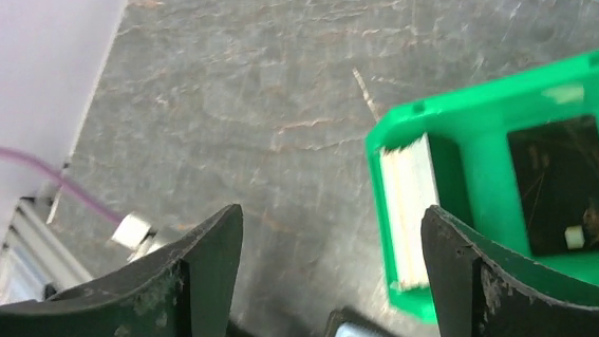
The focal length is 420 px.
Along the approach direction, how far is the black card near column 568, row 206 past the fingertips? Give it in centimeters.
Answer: around 6 cm
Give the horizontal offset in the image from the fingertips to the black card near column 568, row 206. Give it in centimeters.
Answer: 15 cm to the right
